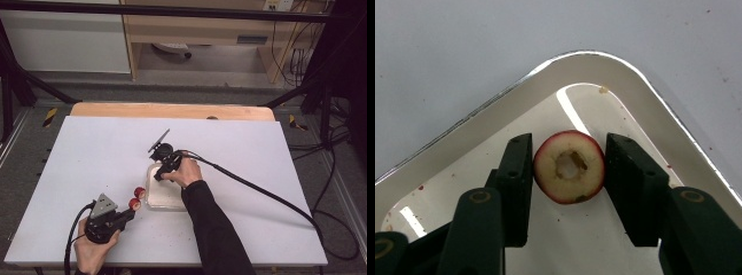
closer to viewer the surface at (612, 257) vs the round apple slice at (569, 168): the round apple slice at (569, 168)
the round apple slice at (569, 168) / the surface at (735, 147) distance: 8 centimetres
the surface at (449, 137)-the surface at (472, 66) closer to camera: the surface at (449, 137)
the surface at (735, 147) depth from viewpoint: 12 centimetres
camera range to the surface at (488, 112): 11 centimetres
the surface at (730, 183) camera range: 12 centimetres
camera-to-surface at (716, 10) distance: 13 centimetres
